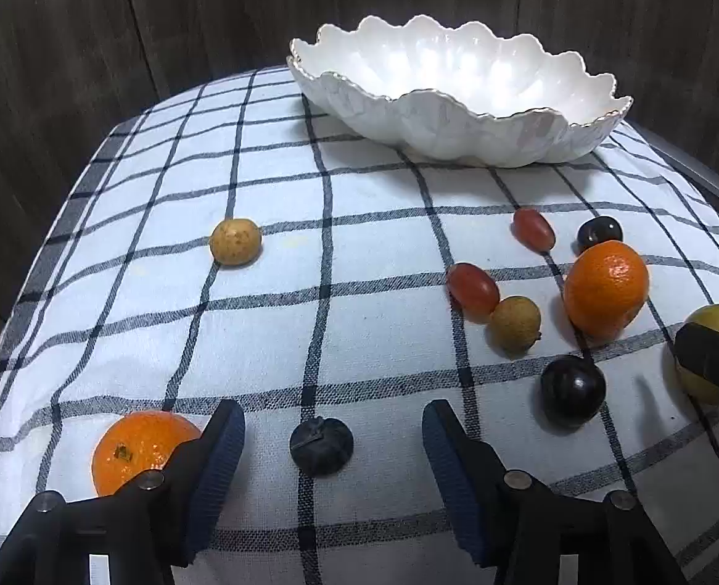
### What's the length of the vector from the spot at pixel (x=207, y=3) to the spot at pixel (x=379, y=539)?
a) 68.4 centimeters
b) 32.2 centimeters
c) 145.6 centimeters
a) 68.4 centimeters

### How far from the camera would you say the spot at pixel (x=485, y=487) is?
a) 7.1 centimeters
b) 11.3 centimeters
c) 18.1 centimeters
a) 7.1 centimeters

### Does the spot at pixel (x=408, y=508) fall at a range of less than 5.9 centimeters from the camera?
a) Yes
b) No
b) No

